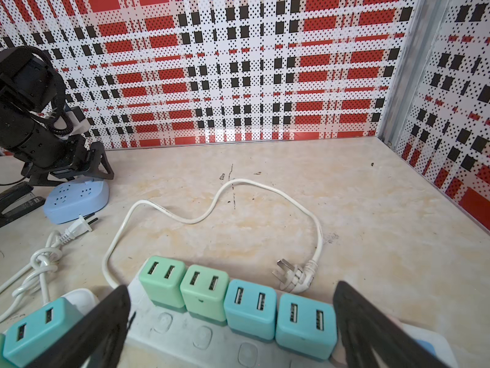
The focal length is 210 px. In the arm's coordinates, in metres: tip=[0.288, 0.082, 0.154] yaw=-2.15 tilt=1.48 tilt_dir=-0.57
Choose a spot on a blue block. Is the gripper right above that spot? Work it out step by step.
Blue block: at (77, 198)
Spot straight below the gripper: below the image
Error right in the image ~ -0.283 m
Error up in the image ~ 0.249 m
Image right, in the arm's axes = (cos(yaw), sin(yaw)) = (cos(-2.15), sin(-2.15)) = (-0.547, -0.837)
Image up, in the arm's axes = (-sin(yaw), cos(yaw)) = (0.837, -0.547)
Move = error right * image right + error up * image up = -0.283 * (-0.547, -0.837) + 0.249 * (0.837, -0.547) = (0.363, 0.101) m
Goal = tip + move = (0.288, 0.082) + (0.363, 0.101) = (0.651, 0.183) m
Length of the move = sqrt(0.363**2 + 0.101**2) = 0.377 m
Lined up (within 0.02 m)? 0.377 >= 0.02, so no
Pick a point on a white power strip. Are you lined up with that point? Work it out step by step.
White power strip: at (173, 331)
Spot straight below the gripper: below the image
Error right in the image ~ -0.061 m
Error up in the image ~ 0.039 m
Image right, in the arm's axes = (cos(yaw), sin(yaw)) = (cos(-2.15), sin(-2.15)) = (-0.547, -0.837)
Image up, in the arm's axes = (-sin(yaw), cos(yaw)) = (0.837, -0.547)
Move = error right * image right + error up * image up = -0.061 * (-0.547, -0.837) + 0.039 * (0.837, -0.547) = (0.066, 0.030) m
Goal = tip + move = (0.288, 0.082) + (0.066, 0.030) = (0.354, 0.112) m
Length of the move = sqrt(0.066**2 + 0.030**2) = 0.072 m
Lined up (within 0.02 m)? 0.072 >= 0.02, so no
